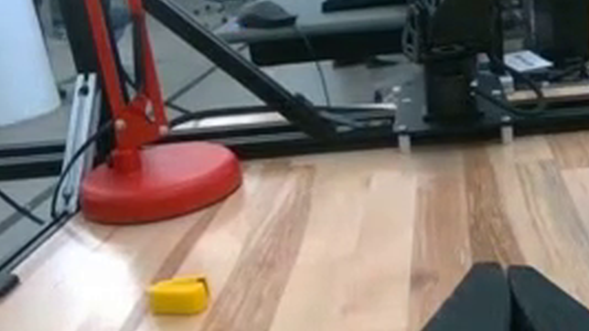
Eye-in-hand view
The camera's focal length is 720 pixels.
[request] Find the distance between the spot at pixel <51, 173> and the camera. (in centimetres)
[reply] Approximately 84.2 cm
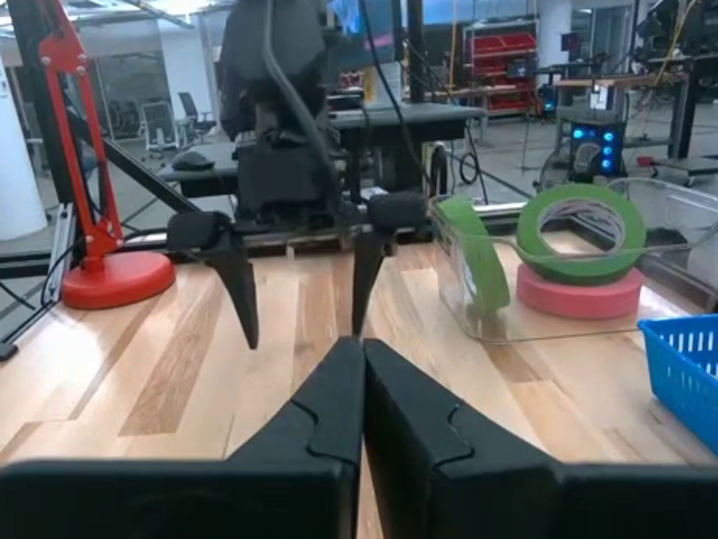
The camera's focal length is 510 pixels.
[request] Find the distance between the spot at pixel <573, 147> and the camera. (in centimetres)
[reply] Approximately 386.8 cm
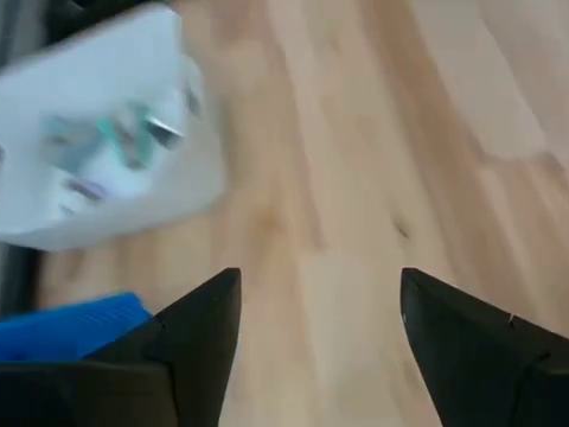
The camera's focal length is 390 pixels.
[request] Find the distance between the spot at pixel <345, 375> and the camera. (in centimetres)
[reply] Approximately 22.8 cm
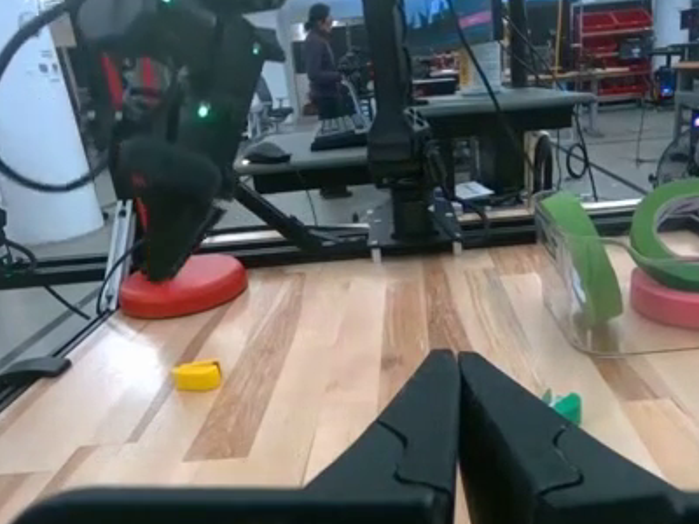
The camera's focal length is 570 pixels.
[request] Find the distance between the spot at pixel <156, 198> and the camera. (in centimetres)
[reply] Approximately 42.5 cm
